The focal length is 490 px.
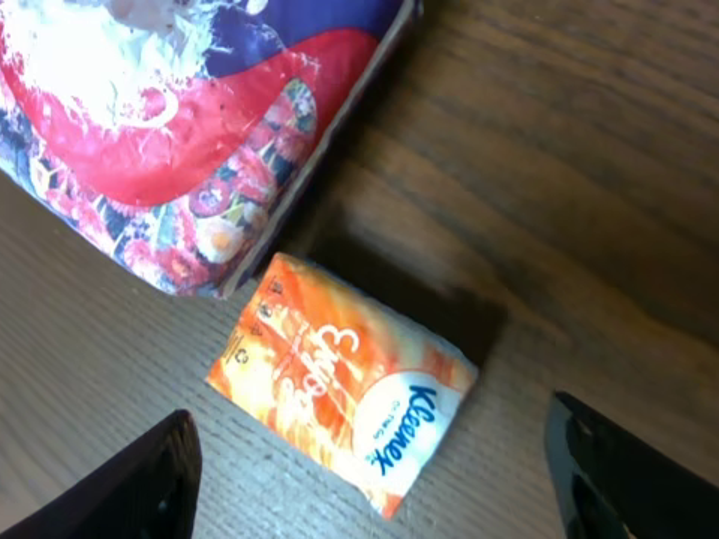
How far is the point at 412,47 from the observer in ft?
0.563

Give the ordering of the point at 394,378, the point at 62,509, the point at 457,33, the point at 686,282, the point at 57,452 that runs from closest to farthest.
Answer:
the point at 62,509, the point at 394,378, the point at 686,282, the point at 457,33, the point at 57,452

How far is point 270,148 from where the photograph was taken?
129 mm

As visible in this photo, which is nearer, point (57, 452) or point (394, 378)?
point (394, 378)

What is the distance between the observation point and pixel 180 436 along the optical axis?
8.9 centimetres

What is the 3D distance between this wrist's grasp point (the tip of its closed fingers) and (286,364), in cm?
4.5

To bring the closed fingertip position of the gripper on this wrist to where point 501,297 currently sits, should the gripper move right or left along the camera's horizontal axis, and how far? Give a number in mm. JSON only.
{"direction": "right", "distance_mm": 47}

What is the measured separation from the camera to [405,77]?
17.2cm

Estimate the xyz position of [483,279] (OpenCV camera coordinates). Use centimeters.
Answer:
(4.1, 0.3, 16.3)

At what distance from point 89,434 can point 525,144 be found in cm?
20.6

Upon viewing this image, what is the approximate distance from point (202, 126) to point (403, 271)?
0.081m

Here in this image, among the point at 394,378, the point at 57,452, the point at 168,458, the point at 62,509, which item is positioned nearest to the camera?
the point at 62,509

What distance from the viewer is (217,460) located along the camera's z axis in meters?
0.186

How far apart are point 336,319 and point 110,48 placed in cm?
9.3

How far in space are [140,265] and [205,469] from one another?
0.312 ft

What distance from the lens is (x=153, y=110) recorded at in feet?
0.414

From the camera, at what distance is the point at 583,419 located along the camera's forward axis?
0.267 feet

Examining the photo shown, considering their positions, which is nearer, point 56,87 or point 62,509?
point 62,509

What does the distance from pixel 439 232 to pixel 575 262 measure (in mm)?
45

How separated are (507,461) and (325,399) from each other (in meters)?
0.070

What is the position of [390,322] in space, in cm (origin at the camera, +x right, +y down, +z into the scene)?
(0.8, 1.4, 13.1)

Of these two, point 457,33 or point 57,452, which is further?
point 57,452

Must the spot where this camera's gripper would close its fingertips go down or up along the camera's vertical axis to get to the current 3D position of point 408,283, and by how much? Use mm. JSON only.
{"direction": "up", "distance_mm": 29}

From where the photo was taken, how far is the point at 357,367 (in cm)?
12.7

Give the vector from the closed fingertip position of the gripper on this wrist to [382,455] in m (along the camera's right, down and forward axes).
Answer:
(0.006, 0.013, 0.029)

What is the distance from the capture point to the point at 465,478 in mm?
162

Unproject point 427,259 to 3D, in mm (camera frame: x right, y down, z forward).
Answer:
(24, -3, 168)
